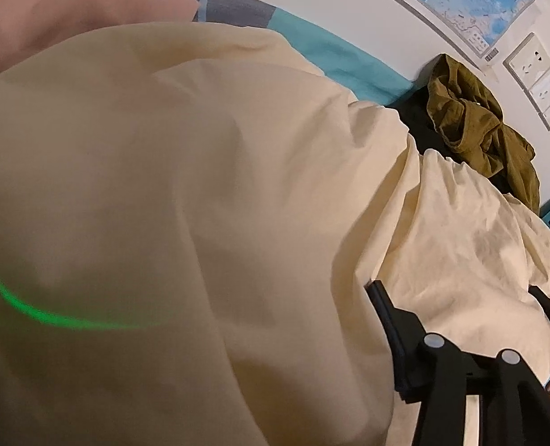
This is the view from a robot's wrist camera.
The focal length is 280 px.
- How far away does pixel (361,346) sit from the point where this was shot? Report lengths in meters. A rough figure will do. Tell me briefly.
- The range from the camera to pixel (361,346) is 0.08 metres.
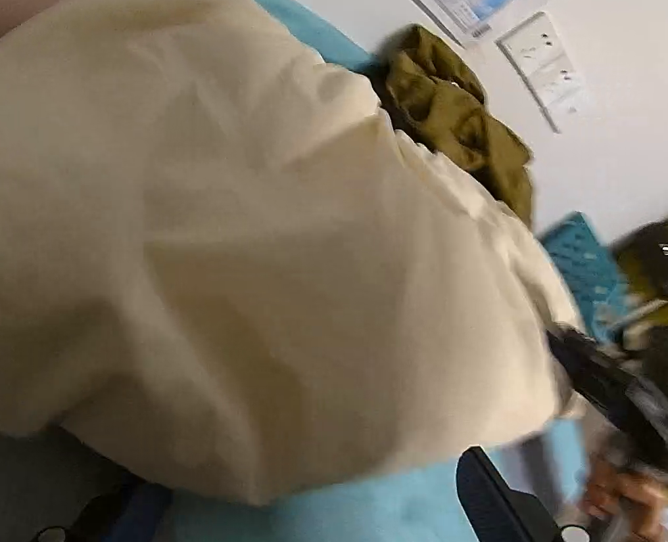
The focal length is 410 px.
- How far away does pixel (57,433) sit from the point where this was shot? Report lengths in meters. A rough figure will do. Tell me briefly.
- The range from the camera to pixel (57,433) is 0.09 metres.
